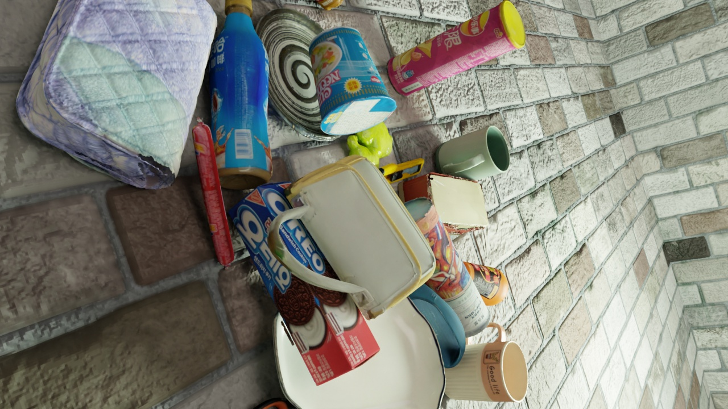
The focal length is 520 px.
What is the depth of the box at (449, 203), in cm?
83.8
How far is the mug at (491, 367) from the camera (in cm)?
77.7
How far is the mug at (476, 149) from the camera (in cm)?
88.8
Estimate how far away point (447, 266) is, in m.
0.724
